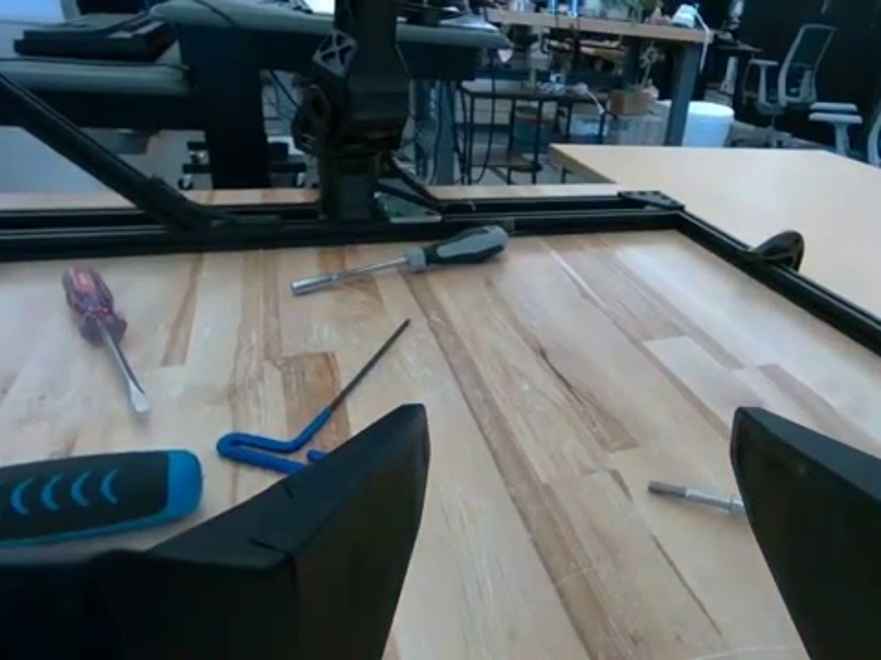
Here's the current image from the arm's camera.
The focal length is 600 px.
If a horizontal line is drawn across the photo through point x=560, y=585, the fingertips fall above it.
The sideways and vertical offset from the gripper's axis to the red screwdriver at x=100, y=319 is 29.8 centimetres left and 7.4 centimetres down.
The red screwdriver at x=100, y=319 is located 41.1 centimetres from the end effector's fingertips.
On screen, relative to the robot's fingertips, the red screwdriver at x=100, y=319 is higher.
